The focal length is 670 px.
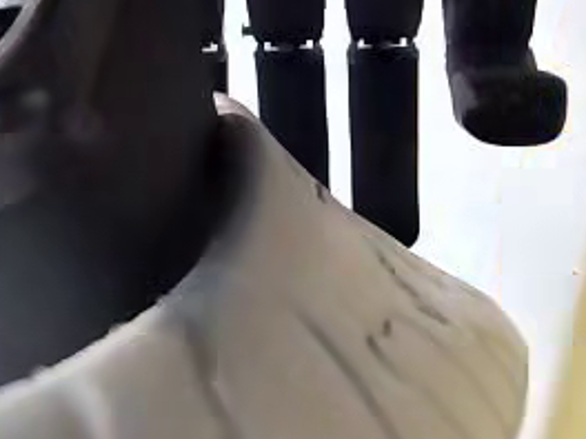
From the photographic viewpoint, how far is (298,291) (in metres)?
0.08

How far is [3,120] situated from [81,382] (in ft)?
0.07

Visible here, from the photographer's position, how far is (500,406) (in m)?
0.09

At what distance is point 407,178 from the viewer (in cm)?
13.1

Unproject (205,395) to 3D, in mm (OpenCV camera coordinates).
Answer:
(-8, 16, 65)

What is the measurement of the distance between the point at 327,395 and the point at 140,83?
39 millimetres

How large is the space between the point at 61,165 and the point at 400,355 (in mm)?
47

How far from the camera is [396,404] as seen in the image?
0.271 ft

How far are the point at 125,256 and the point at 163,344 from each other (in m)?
0.01

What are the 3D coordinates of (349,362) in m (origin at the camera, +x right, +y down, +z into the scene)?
(0.006, 0.016, 0.080)

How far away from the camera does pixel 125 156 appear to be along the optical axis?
0.07m

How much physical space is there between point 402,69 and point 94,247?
7.9 cm

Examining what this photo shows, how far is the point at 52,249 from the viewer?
6.6cm

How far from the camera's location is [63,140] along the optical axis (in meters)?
0.06

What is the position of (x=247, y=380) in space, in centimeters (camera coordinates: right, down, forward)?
(-0.4, 1.5, 6.9)

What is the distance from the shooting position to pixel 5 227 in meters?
0.06

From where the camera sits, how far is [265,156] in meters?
0.08
